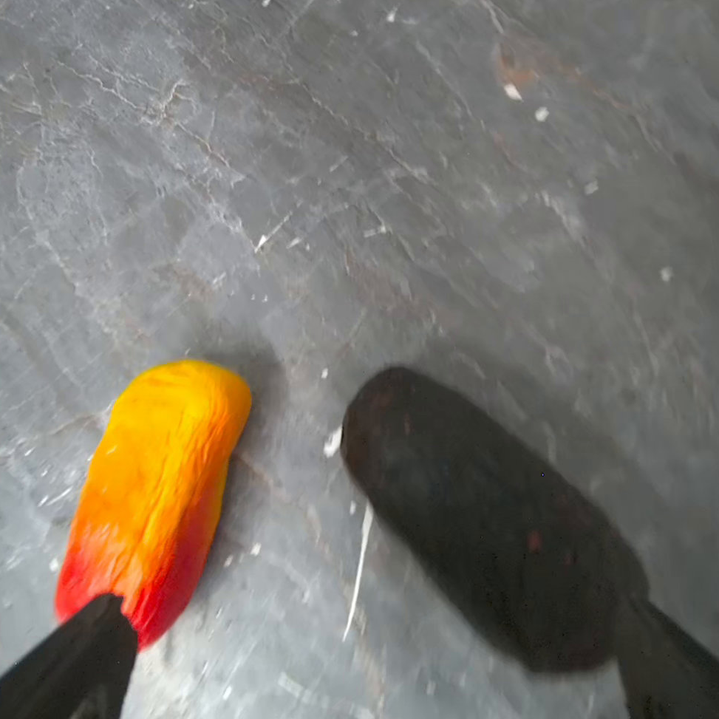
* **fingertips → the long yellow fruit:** 3.2 in
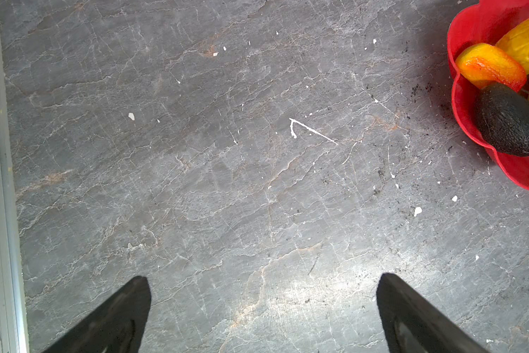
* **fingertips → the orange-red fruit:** 14.2 in
